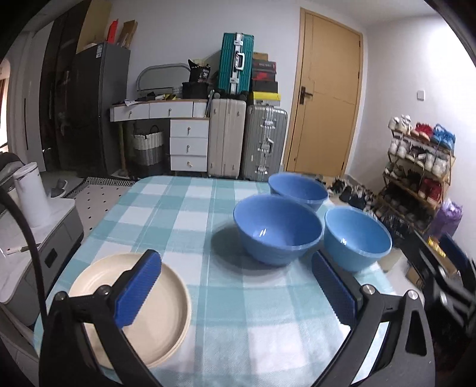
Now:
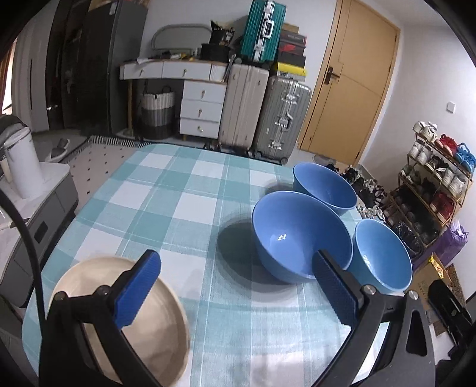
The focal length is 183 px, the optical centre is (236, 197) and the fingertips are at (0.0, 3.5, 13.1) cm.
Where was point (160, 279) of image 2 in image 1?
[168, 268]
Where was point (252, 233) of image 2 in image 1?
[238, 232]
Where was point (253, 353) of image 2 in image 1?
[249, 325]
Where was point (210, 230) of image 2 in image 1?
[204, 235]
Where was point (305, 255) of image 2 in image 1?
[286, 244]
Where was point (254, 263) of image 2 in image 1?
[242, 255]
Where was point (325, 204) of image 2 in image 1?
[297, 200]
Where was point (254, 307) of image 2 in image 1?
[246, 287]
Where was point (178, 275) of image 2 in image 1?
[180, 269]
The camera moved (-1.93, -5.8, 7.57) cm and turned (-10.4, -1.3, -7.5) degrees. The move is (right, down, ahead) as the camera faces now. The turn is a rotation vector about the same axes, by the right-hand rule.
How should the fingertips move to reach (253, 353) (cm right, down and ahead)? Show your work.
Same point in image 1: (249, 325)
Lens distortion: too large to triangulate
Estimated depth ≈ 17.2 cm
Right of the camera ≈ 2.2 cm
Down from the camera ≈ 20.3 cm
Offset = (right, down, depth) − fingertips = (2.2, 20.3, 17.2) − (0.0, 3.5, 13.1) = (2.2, 16.8, 4.1) cm
Is that point where the fingertips would close? no
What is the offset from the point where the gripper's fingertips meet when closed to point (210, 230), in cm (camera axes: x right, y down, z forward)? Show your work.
Same point in image 1: (204, 235)
Lens distortion: small
With the camera's turn undone = (204, 235) rotated by (10.4, 1.3, 7.5) degrees = (206, 197)
Shift in y = 197 − 230 = -33 px
Pixels from centre = 197 − 197 = 0 px
Depth = (focal length × move down − pixels from centre × move ahead) ÷ shift = (183 × (-5.8) − 0 × 7.57) ÷ (-33) = (-1061.4 − 0) ÷ (-33) = -1061.4 ÷ (-33) = 32.2 cm
Right of the camera = (x − centre x) × depth ÷ focal length = (210 − 236) × 32.2 ÷ 183 = -4.6 cm
Down from the camera = (y − centre y) × depth ÷ focal length = (230 − 197) × 32.2 ÷ 183 = 5.8 cm
Offset = (right, down, depth) − fingertips = (-4.6, 5.8, 32.2) − (0.0, 3.5, 13.1) = (-4.6, 2.3, 19.1) cm
Is that point where the fingertips would close? no
